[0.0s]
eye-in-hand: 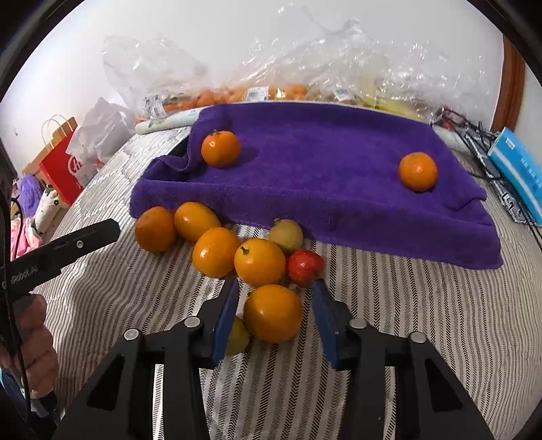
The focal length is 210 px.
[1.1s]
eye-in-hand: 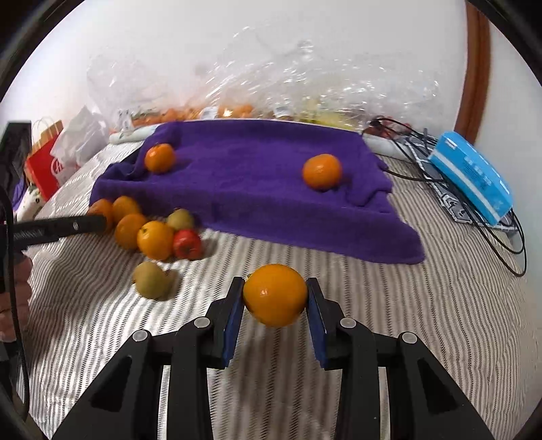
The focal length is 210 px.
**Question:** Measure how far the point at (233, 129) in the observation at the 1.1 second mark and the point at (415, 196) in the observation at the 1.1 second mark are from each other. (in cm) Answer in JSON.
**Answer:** {"value_cm": 29.9}

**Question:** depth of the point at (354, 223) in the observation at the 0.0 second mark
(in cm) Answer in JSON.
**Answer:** {"value_cm": 13.8}

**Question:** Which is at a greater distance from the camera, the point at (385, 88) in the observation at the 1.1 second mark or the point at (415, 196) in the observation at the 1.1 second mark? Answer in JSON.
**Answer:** {"value": "point at (385, 88) in the observation at the 1.1 second mark"}

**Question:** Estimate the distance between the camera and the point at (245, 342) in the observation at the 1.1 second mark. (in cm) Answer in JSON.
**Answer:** {"value_cm": 11.7}

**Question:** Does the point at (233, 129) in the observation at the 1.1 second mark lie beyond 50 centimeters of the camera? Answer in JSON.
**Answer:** {"value": false}

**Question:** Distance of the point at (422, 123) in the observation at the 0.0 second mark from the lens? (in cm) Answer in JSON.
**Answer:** {"value_cm": 21.8}

